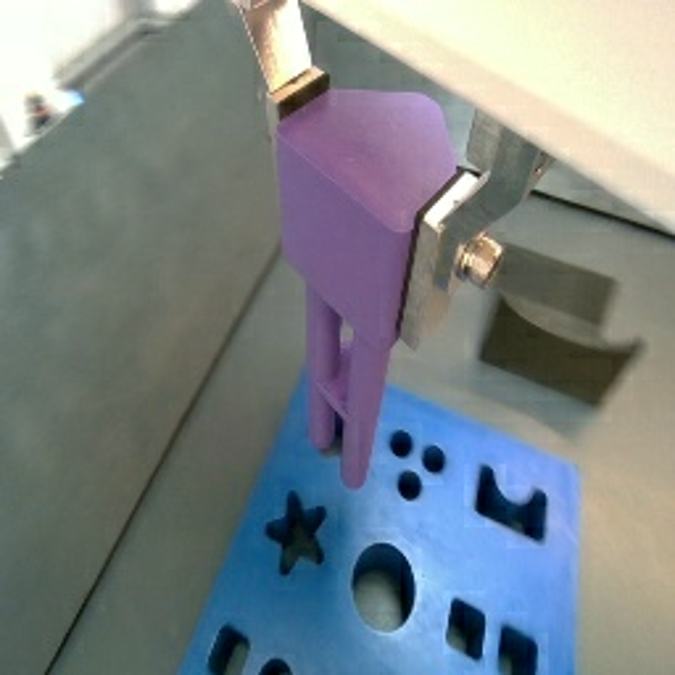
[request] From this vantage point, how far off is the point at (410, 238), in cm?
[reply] 12.9 centimeters
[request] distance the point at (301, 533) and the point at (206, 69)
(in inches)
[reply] 14.4 inches
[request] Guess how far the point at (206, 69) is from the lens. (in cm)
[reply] 43.5 centimeters
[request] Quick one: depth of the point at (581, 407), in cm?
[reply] 39.4 centimeters
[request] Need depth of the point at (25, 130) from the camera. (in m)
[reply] 0.432 meters
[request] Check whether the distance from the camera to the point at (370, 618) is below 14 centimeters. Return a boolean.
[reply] false
